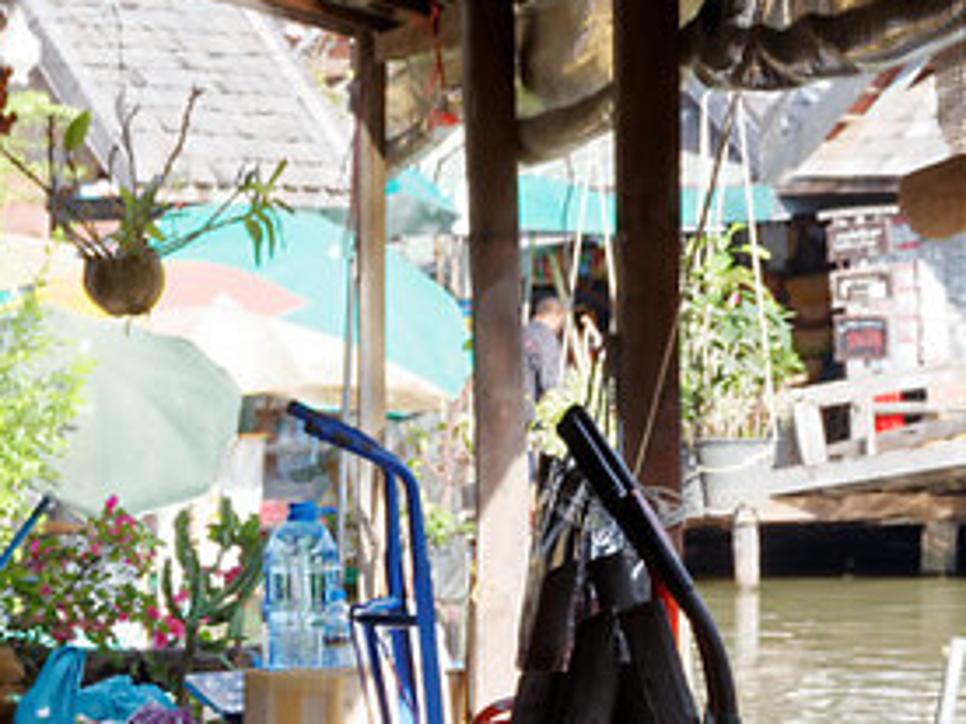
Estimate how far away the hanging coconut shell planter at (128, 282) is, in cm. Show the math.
Edges: (81, 281), (165, 281)
Physical size ~ 28.0 cm
Apparent size = 165 - 81 = 84 px
Focal length ~ 2610 px
Distance = focal length * physical size / apparent size = 2610 * 28.0 / 84 = 870.0 cm
